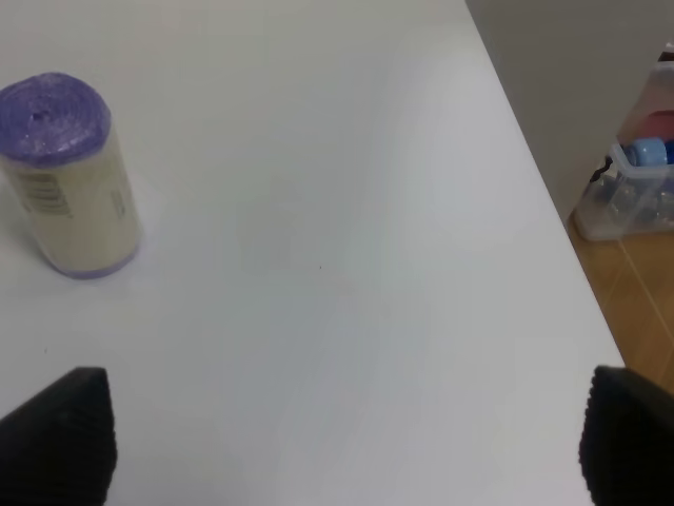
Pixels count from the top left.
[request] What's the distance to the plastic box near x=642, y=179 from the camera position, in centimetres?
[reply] About 136.1 centimetres
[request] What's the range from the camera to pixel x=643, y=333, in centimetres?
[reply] About 135.6 centimetres
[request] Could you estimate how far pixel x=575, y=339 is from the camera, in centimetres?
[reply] About 40.4 centimetres
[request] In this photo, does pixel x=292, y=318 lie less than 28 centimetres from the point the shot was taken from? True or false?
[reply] False
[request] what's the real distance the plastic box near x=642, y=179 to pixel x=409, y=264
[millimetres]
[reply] About 1121 millimetres
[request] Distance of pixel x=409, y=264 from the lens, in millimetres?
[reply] About 433 millimetres
